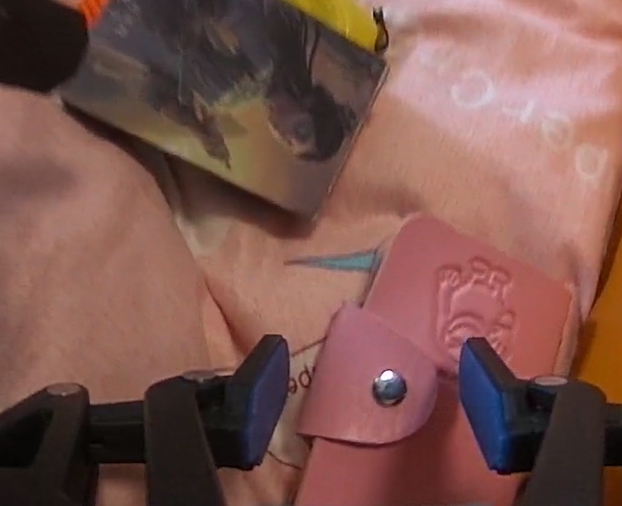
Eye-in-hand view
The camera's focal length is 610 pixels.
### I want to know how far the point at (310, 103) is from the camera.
Around 183 mm.

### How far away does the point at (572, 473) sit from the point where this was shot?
Approximately 67 mm.

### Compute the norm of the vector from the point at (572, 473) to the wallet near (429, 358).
Straight line: 106 mm.

